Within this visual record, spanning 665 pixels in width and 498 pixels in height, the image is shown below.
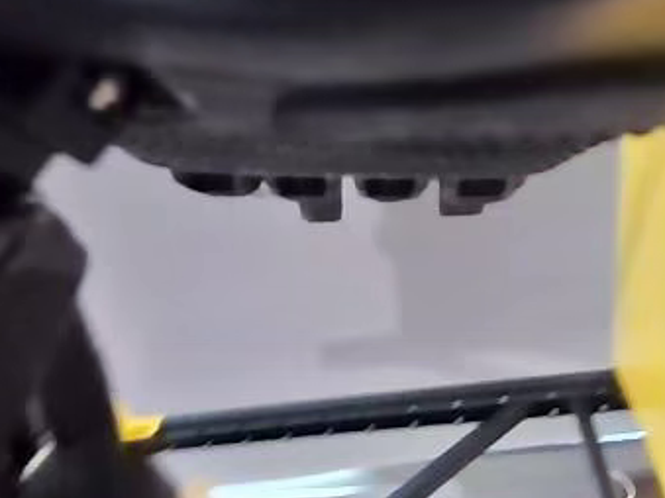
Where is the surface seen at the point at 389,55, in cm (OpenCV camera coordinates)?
(0.5, -1.7, 5.4)

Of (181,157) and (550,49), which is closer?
(550,49)

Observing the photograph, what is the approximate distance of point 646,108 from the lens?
0.061 metres

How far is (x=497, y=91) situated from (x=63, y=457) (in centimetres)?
6.7

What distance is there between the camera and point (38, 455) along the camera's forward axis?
0.238ft

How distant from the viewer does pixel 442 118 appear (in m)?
0.064

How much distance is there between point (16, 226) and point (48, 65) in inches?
0.59

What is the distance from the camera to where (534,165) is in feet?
0.250

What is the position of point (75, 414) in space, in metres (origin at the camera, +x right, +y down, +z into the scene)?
(-0.034, 0.022, 0.075)

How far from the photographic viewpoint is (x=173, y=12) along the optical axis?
0.161 ft

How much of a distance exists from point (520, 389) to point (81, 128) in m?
0.711

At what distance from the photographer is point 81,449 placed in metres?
0.074

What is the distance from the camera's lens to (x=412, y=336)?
0.702 metres

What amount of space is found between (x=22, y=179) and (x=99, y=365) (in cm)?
2.9

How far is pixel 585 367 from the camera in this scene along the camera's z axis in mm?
703

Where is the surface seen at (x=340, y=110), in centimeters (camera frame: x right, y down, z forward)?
(0.1, -1.4, 6.3)

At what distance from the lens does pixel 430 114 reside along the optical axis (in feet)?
0.206

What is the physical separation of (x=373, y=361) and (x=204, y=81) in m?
0.687

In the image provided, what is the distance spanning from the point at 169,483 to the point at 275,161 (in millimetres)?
48

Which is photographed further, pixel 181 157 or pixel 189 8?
pixel 181 157
